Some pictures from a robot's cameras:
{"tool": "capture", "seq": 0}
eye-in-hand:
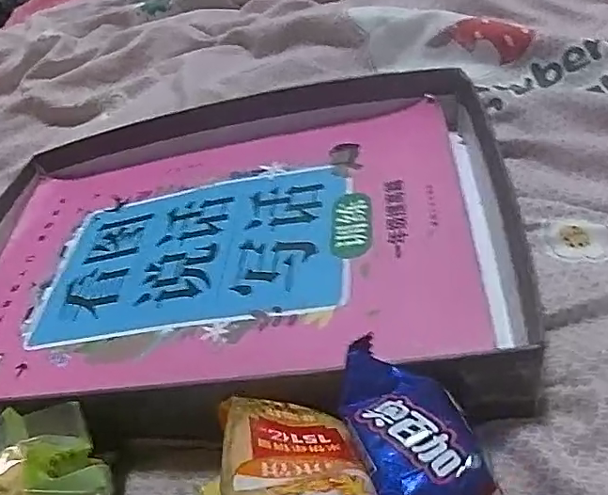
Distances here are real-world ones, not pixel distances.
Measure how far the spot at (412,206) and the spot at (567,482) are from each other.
0.159m
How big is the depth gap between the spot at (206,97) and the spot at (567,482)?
0.285m
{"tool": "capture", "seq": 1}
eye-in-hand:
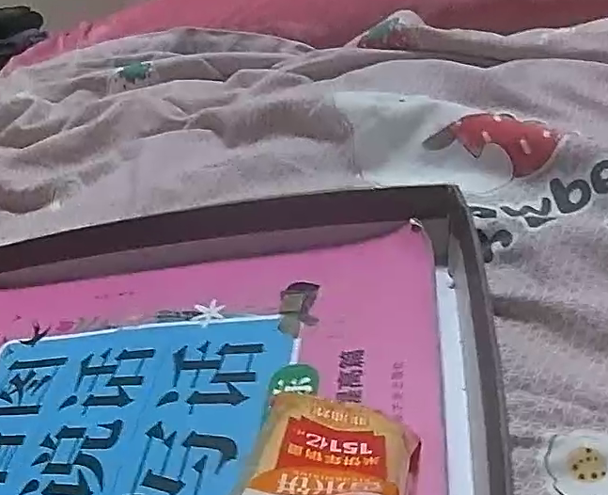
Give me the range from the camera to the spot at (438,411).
0.184m
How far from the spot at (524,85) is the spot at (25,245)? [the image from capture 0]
0.335m
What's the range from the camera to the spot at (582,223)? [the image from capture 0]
0.244m
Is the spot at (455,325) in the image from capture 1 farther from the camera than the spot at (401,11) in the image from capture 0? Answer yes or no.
no
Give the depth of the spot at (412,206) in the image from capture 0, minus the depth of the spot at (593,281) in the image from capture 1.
0.062m
